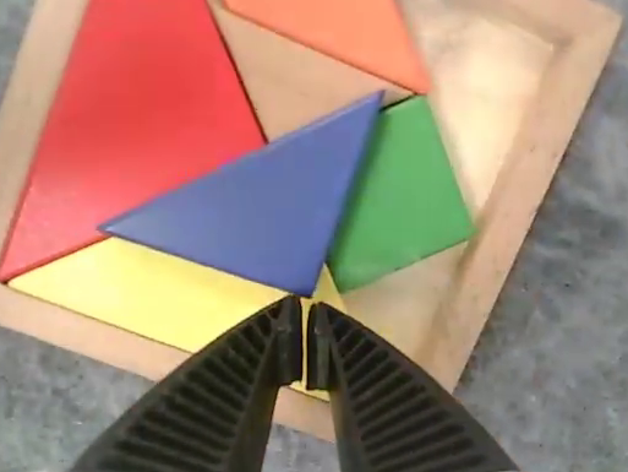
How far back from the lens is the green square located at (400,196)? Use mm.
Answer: 131 mm
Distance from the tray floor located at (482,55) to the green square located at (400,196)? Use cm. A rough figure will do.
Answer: 4 cm
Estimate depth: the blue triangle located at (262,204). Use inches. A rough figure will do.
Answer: 5 in
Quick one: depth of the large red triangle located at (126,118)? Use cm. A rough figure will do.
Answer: 13 cm
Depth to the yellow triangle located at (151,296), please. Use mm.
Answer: 139 mm
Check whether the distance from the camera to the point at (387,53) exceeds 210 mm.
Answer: No
